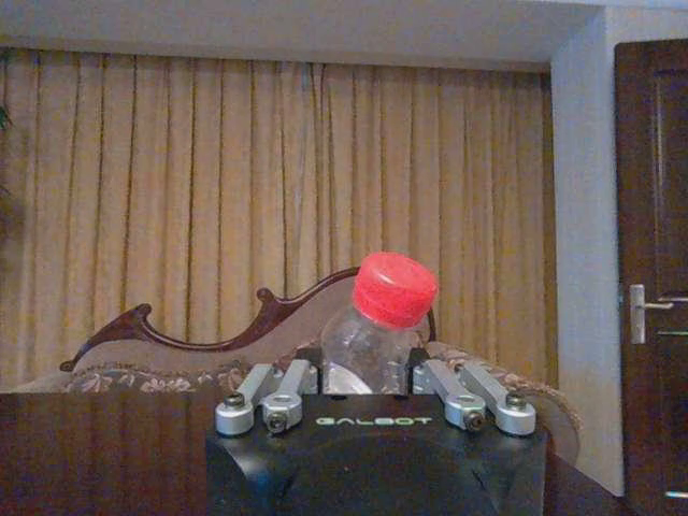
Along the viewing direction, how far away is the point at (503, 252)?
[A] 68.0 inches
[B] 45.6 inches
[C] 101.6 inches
C

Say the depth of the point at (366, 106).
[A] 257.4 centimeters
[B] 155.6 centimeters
A

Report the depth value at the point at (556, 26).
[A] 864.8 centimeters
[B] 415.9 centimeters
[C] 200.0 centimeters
C

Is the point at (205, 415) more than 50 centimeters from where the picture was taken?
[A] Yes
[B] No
A

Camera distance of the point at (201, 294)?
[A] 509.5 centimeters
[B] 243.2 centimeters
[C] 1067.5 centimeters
B

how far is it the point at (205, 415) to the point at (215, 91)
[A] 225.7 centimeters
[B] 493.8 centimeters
A

